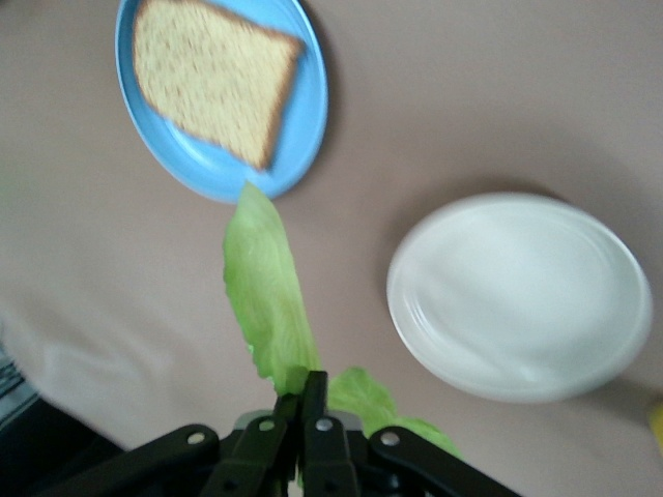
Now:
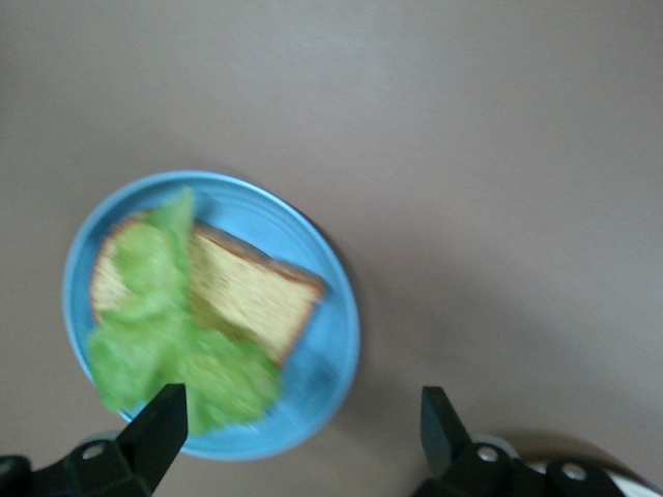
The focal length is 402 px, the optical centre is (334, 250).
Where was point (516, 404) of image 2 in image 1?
[440, 106]
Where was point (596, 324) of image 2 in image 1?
[505, 18]
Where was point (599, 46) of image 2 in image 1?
out of view
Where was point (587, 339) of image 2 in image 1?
[498, 34]
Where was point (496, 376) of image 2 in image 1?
[422, 81]
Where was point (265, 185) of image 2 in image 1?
out of view
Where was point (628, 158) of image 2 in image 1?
out of view
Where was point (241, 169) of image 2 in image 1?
out of view
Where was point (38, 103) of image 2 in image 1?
out of view
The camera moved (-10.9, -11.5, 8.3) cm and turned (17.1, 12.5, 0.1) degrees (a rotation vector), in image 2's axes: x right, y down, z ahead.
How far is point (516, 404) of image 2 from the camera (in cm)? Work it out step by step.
In image 1: (440, 106)
Lens distortion: small
Corrected for the turn = (440, 106) rotated by (-17.1, -12.5, -0.1) degrees = (346, 234)
Disparity in x = 346 - 516 = -170 px
Pixels from centre = 346 - 334 = 12 px
Depth = (focal length · move right - pixels from centre · move ahead) / disparity = (402 · (-10.9) - 12 · 8.3) / (-170) = (-4381.8 - 99.6) / (-170) = -4481.4 / (-170) = 26.4 cm
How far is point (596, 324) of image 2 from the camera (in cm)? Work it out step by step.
In image 1: (505, 18)
Lens distortion: small
Corrected for the turn = (505, 18) rotated by (-17.1, -12.5, -0.1) degrees = (396, 167)
Disparity in x = 396 - 596 = -200 px
Pixels from centre = 396 - 334 = 62 px
Depth = (focal length · move right - pixels from centre · move ahead) / disparity = (402 · (-10.9) - 62 · 8.3) / (-200) = (-4381.8 - 514.6) / (-200) = -4896.4 / (-200) = 24.5 cm
